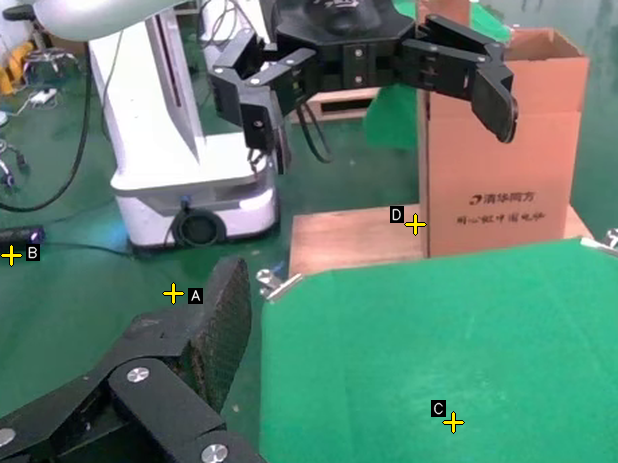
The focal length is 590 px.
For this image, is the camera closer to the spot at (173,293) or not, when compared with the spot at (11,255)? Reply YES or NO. YES
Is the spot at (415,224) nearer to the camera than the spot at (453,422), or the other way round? Going with the spot at (453,422).
